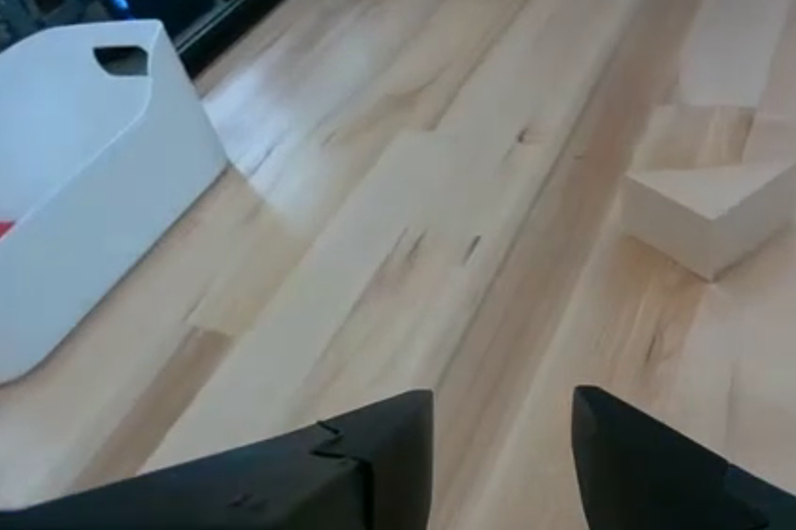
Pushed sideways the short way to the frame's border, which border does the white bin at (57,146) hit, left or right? Left
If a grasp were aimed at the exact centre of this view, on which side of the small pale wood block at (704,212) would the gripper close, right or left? Left
